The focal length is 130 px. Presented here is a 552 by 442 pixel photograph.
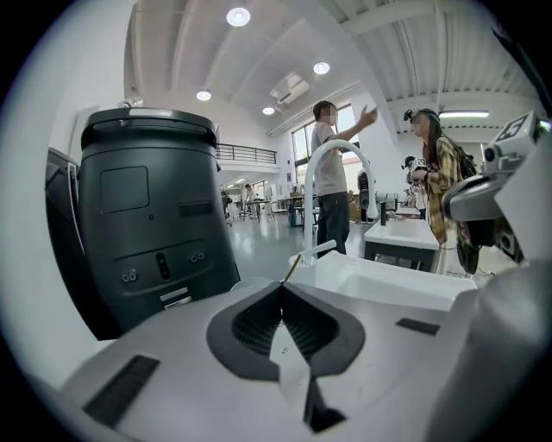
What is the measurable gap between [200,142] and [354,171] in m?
4.960

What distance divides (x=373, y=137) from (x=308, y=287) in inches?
194.78

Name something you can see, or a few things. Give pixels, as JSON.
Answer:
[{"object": "spoon handle", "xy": [293, 268]}]

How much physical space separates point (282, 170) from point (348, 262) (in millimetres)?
6390

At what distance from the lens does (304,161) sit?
5.560 meters

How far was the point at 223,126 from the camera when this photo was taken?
4.512 meters

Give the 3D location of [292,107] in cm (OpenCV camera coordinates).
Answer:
(62.2, -478.0, 453.2)

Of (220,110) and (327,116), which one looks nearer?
(327,116)

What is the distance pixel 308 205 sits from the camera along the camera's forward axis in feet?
0.765

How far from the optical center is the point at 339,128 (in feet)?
13.281

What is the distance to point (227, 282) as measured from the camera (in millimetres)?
487

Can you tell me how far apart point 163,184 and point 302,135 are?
639.9cm

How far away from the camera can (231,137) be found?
4830 millimetres

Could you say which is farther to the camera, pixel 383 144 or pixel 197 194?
pixel 383 144

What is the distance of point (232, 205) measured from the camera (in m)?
5.210

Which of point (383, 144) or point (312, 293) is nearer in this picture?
point (312, 293)

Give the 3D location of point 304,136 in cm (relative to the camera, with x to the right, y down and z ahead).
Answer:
(116.6, -373.5, 525.9)

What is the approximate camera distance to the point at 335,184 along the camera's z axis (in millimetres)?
931
